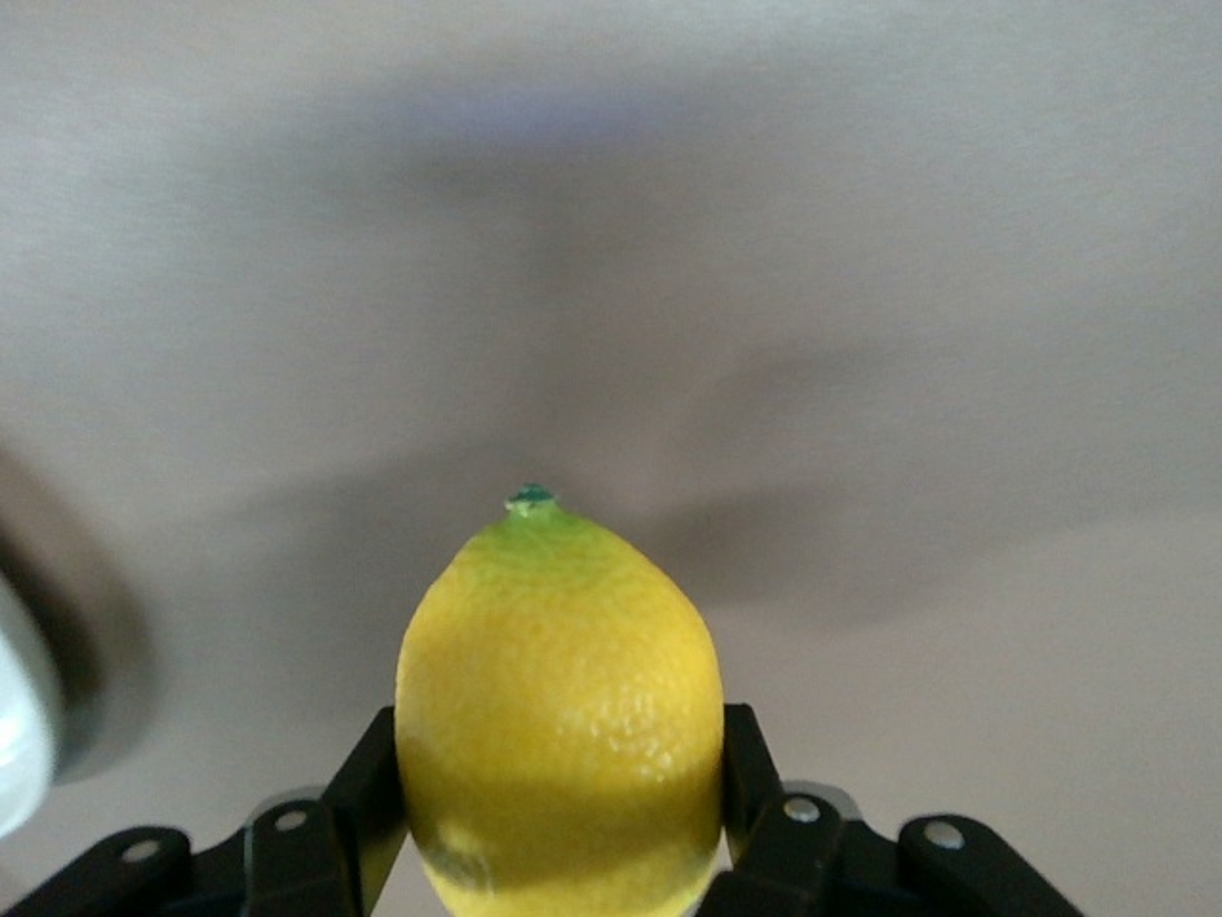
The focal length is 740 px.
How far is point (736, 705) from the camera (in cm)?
15.0
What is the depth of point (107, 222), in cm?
18.2
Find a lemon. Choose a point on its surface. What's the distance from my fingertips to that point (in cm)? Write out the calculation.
Where the fingertips would meet: at (566, 731), depth ~ 16.4 cm
Lemon: at (558, 686), depth ~ 12.0 cm
Forward = object depth - fingertip depth = 12.0 - 16.4 = -4.4 cm
Right of the fingertips ~ 0.2 cm
Down from the fingertips ~ -2.3 cm
Distance = sqrt(forward**2 + right**2 + down**2) = sqrt((-4.4)**2 + 0.2**2 + (-2.3)**2) = 5.0 cm
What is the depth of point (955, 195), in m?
0.16
